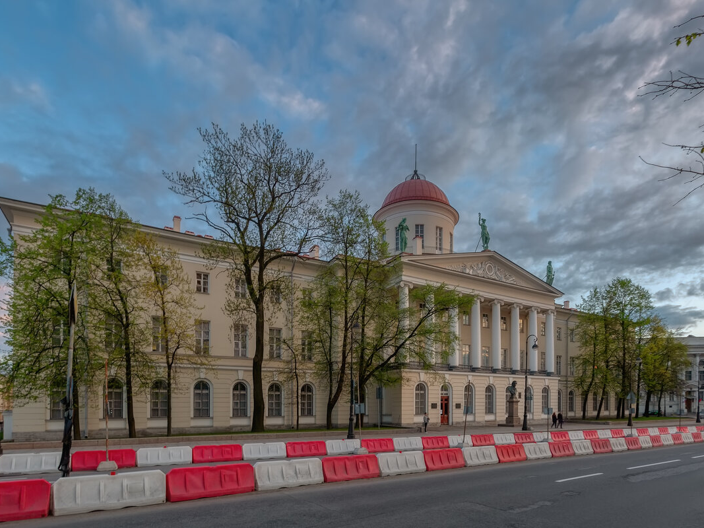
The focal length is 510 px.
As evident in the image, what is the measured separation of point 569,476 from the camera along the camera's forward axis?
52.2ft

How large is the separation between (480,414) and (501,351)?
885 centimetres

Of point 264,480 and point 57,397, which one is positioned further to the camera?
point 57,397

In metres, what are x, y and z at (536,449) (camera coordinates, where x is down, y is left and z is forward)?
(7.85, -7.81, 21.35)

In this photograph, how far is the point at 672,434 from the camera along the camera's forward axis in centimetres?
3115

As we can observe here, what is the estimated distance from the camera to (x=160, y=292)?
3003 cm

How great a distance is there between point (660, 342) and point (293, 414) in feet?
148

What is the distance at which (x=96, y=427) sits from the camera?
31463 mm

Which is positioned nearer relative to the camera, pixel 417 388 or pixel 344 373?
pixel 344 373

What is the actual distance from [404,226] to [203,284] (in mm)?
18181

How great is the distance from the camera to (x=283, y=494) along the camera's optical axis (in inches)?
498

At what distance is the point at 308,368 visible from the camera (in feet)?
132

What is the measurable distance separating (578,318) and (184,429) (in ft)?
149

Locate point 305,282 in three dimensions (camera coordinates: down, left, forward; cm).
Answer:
(150, 382, 4189)

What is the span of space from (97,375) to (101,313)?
143 inches

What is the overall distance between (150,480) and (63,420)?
23943 mm

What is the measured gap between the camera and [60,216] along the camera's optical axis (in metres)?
26.9

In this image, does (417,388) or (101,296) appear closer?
(101,296)

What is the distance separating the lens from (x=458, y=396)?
44.3m

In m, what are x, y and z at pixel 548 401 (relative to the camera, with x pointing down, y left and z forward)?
(14.21, -20.31, 51.93)

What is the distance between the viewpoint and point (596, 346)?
184 ft

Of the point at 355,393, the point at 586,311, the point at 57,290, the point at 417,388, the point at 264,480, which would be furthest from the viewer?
the point at 586,311

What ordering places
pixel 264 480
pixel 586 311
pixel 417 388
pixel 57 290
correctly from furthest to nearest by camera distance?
pixel 586 311
pixel 417 388
pixel 57 290
pixel 264 480
